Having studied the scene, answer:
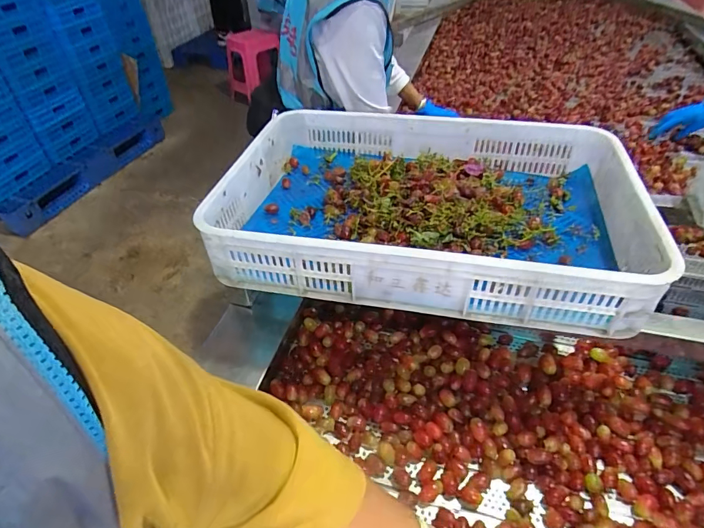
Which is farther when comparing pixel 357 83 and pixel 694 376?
pixel 357 83

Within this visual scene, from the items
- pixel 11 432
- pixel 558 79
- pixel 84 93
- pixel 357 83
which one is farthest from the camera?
pixel 84 93

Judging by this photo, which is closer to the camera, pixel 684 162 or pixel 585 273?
pixel 585 273

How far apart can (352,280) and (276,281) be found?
111 mm

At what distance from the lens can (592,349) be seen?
0.70m

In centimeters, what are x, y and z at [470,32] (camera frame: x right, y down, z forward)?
(60.6, -118.3, 218.7)

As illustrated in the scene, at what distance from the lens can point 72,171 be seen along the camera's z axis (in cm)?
223.4

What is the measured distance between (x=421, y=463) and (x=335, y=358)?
0.656ft

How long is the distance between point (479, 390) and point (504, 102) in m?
1.19

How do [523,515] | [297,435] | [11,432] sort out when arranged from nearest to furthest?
[11,432] < [297,435] < [523,515]

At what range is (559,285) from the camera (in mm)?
492

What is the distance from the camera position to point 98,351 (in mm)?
228

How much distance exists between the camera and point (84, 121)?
2.28m

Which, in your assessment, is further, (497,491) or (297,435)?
(497,491)

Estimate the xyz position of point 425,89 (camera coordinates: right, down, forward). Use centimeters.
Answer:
(27.1, -64.8, 158.4)

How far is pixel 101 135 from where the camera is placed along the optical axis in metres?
2.39

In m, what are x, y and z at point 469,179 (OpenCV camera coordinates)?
(0.205, -0.146, 0.742)

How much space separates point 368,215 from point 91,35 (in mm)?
2363

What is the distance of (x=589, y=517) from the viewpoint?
52.7 centimetres

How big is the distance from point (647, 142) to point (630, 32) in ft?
3.92

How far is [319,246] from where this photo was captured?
522 millimetres

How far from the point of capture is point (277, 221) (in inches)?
28.03

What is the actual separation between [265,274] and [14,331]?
0.40m
